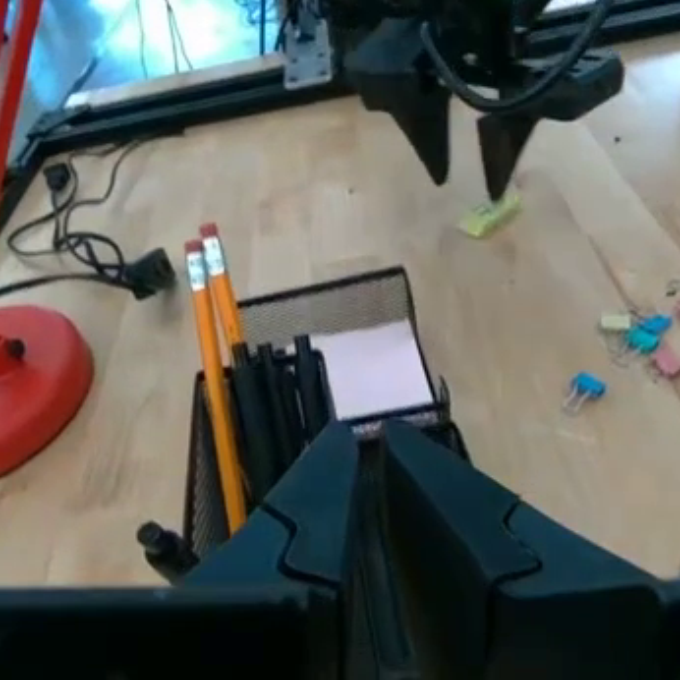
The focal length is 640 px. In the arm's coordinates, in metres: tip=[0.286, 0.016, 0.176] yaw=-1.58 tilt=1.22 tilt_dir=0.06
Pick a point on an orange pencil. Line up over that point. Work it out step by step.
Orange pencil: at (213, 346)
Spot straight below the gripper: below the image
Offset right in the image ≈ -0.056 m
Offset up in the image ≈ 0.109 m
Image right, in the arm's axes = (cos(yaw), sin(yaw)) = (cos(-1.58), sin(-1.58)) = (-0.009, -1.000)
Image up, in the arm's axes = (-sin(yaw), cos(yaw)) = (1.000, -0.009)
Move = offset right × image right + offset up × image up = -0.056 × (-0.009, -1.000) + 0.109 × (1.000, -0.009) = (0.110, 0.055) m
Goal = tip + move = (0.286, 0.016) + (0.110, 0.055) = (0.396, 0.071) m
Length of the move = √(0.110² + 0.055²) = 0.123 m
Lined up before moving (within 0.02 m)? 0.123 ≥ 0.02, so no
